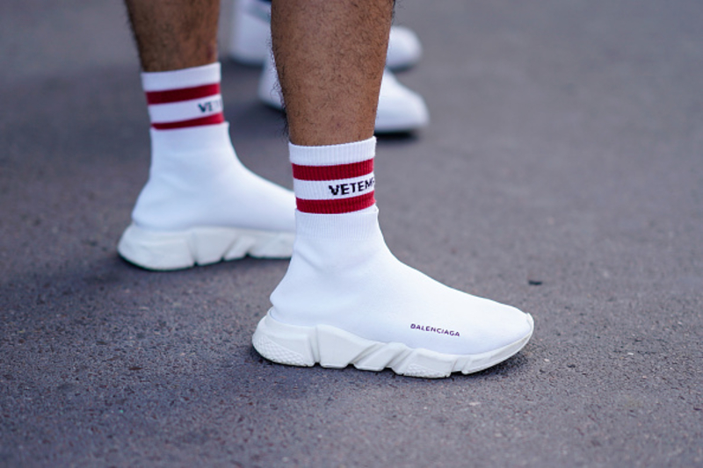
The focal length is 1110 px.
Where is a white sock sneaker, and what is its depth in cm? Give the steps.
Location: (372, 286)
Endpoints: (293, 162), (474, 370)
Size in pixels = √((474 - 293)² + (370 - 162)²) = 276 px
Real size ≈ 29.9 cm
Distance from the camera = focal length × real size / size in pixels = 1110 × 29.9 / 276 = 120.2 cm
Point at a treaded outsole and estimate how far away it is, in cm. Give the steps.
Location: (365, 351)
Endpoints: (252, 341), (513, 354)
Size in pixels = √((513 - 252)² + (354 - 341)²) = 261 px
Real size ≈ 28.3 cm
Distance from the camera = focal length × real size / size in pixels = 1110 × 28.3 / 261 = 120.4 cm
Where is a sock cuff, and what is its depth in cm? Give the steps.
Location: (333, 153)
Endpoints: (290, 157), (375, 149)
Size in pixels = √((375 - 290)² + (157 - 149)²) = 85 px
Real size ≈ 8.9 cm
Distance from the camera = focal length × real size / size in pixels = 1110 × 8.9 / 85 = 116.2 cm
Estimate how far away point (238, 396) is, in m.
1.15
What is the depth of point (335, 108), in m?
1.14
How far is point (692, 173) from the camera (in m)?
1.79
